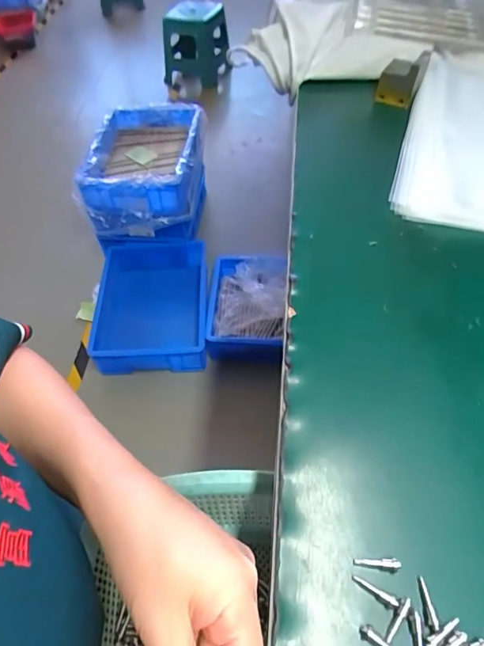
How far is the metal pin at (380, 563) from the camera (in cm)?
25.7
